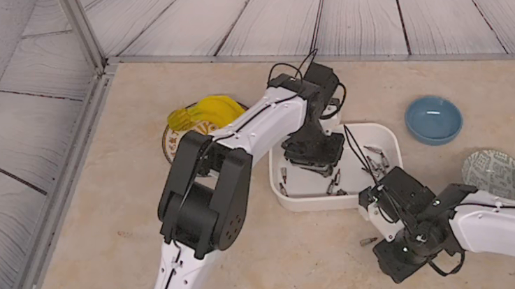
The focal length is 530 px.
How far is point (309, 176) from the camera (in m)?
1.021
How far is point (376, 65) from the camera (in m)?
1.232
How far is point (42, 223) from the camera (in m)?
1.018
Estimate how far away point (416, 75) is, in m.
1.208
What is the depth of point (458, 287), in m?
0.885
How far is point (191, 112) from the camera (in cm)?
108.0
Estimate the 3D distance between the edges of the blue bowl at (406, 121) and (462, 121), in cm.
11.5
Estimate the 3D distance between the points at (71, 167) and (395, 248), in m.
0.677
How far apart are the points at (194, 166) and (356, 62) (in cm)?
68.1
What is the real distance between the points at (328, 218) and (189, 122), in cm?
35.2
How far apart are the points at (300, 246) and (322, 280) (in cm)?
7.2
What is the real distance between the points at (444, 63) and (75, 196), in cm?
84.0
